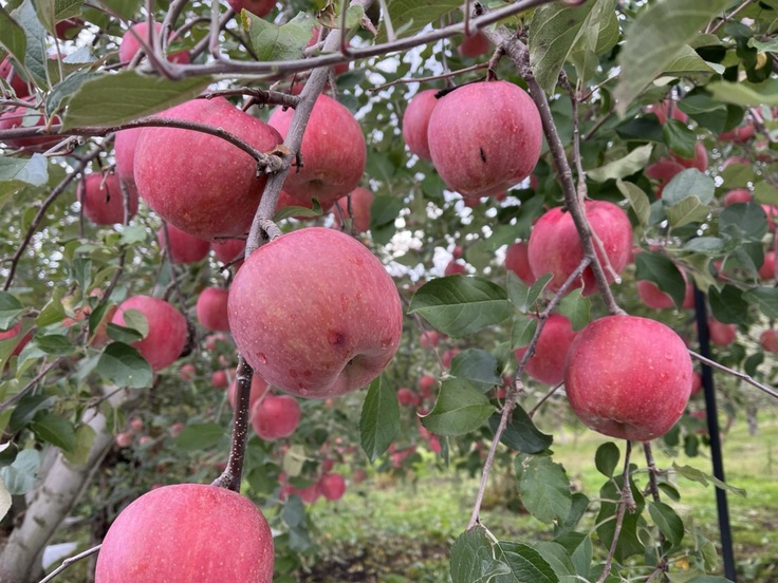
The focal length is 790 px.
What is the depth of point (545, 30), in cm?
51.2
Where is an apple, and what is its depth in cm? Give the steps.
Pixel: (315, 314)
Endpoints: (241, 267), (391, 358)
Size in pixels = sqrt((391 - 241)**2 + (358 - 267)**2) = 175 px
True size ~ 9.5 cm
Distance from the camera = focal length * true size / size in pixels = 790 * 9.5 / 175 = 42.9 cm
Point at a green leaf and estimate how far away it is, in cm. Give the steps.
Pixel: (127, 98)
Endpoints: (66, 111), (209, 82)
Size in pixels = sqrt((209 - 66)**2 + (111 - 82)**2) = 146 px
True size ~ 6.3 cm
Distance from the camera = focal length * true size / size in pixels = 790 * 6.3 / 146 = 34.1 cm
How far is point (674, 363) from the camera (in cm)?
55.9
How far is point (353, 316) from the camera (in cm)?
42.7
